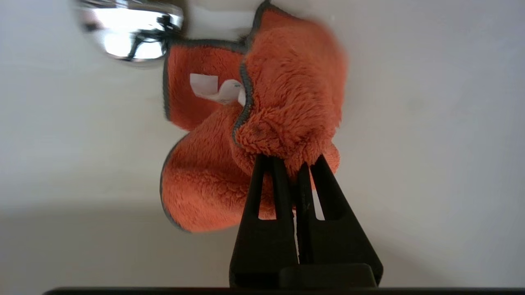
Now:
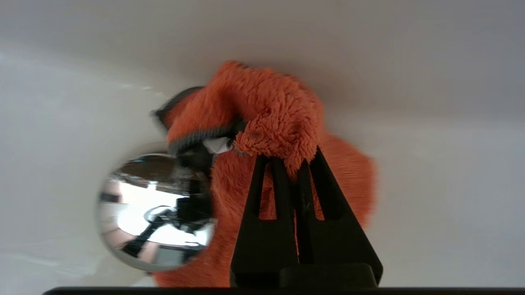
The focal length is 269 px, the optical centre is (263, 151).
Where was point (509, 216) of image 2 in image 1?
out of view
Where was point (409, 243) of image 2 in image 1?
[338, 29]
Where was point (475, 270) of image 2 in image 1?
[392, 43]
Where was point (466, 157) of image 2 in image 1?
out of view
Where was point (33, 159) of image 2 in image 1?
out of view
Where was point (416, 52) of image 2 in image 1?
out of view
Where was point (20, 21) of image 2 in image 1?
out of view
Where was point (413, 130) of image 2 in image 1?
out of view
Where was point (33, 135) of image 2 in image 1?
out of view
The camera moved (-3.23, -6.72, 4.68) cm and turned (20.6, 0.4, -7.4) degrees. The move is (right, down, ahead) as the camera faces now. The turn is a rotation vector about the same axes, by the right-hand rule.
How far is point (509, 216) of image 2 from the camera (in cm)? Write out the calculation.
In image 1: out of view, so can't triangulate
Depth by eye ≈ 16.2 cm
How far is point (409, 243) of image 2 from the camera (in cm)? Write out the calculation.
In image 1: (338, 29)
Lens distortion: small
With the camera's turn undone = (338, 29) rotated by (-20.6, -0.4, 7.4) degrees = (338, 142)
Disparity in y = 142 - 243 = -101 px
Pixels from centre = 142 - 151 = -9 px
Depth = (focal length * move down - pixels from centre * move ahead) / disparity = (269 * (-6.72) - (-9) * 4.68) / (-101) = (-1807.68 - (-42.12)) / (-101) = -1765.56 / (-101) = 17.5 cm
